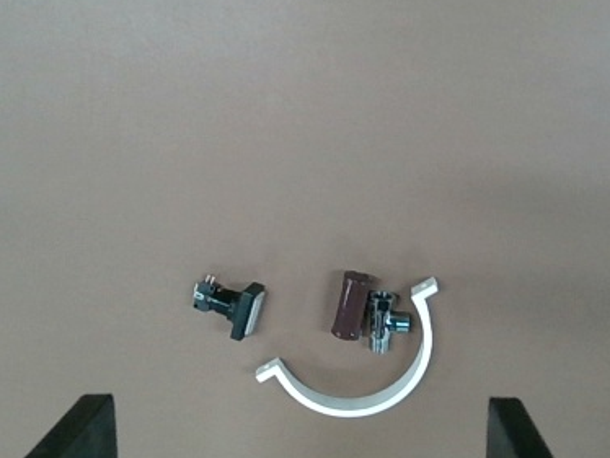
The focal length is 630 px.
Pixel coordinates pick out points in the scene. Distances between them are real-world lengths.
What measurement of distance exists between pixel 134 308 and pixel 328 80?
0.297 m

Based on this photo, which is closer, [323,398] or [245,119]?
[245,119]

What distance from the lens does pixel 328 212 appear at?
0.607 meters

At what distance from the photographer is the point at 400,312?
2.015 ft

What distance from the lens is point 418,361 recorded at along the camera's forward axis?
0.617 m

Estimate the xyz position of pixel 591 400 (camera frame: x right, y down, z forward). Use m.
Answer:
(0.289, 0.173, 0.629)

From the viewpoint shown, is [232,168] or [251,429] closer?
[232,168]

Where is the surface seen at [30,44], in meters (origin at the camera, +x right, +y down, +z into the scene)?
(-0.256, -0.173, 0.594)

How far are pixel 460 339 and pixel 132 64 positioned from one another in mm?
412

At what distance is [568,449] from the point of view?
2.112 ft

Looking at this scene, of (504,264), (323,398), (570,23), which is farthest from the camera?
(323,398)

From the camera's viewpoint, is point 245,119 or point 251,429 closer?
point 245,119

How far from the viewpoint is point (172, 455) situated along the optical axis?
0.681 m

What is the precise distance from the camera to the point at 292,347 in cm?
64.3

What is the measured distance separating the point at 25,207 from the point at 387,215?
35.3 centimetres

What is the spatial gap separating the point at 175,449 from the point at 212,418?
5.5 centimetres

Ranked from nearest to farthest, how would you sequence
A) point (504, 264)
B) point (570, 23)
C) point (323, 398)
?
point (570, 23), point (504, 264), point (323, 398)

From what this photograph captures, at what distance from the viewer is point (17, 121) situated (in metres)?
0.612

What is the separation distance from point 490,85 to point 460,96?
0.094 feet

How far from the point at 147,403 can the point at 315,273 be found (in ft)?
0.737

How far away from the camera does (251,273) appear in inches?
24.72

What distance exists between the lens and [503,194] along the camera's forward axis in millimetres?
589

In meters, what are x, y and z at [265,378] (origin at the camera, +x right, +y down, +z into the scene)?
(-0.038, 0.146, 0.632)
